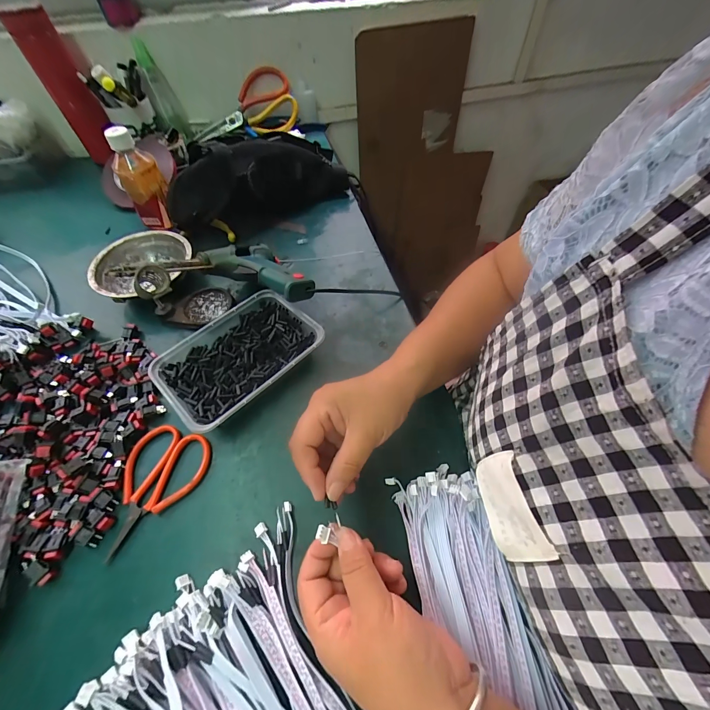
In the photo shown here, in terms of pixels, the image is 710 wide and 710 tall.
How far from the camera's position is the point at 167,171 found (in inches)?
21.67

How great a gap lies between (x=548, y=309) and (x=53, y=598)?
42.9 centimetres

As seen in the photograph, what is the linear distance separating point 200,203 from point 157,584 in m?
0.449

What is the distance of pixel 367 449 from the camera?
0.779 feet

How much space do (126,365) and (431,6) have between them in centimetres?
65.1

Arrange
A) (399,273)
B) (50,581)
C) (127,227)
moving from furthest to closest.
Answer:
(399,273), (127,227), (50,581)

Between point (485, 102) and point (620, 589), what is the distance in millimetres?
798

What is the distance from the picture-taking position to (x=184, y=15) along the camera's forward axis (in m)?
0.537

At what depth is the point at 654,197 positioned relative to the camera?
0.552 feet

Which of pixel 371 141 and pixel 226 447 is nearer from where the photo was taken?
pixel 226 447

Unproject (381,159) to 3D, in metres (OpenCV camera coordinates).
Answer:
(0.070, -0.507, 0.841)

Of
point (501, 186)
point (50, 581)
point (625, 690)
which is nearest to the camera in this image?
point (625, 690)

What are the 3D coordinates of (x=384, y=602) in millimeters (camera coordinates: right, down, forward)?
(18, 147, 192)

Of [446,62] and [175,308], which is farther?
[446,62]

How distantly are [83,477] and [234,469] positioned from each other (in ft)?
0.445

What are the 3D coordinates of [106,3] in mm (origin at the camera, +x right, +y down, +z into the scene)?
(-401, -568, 524)

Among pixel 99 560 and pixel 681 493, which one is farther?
pixel 99 560

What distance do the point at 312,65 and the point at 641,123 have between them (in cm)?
58.3

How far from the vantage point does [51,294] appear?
1.533 ft

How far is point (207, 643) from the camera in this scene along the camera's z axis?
0.225 m

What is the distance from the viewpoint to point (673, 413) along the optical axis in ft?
0.494

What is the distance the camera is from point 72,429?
32.8cm

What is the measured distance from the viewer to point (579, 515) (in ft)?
0.542
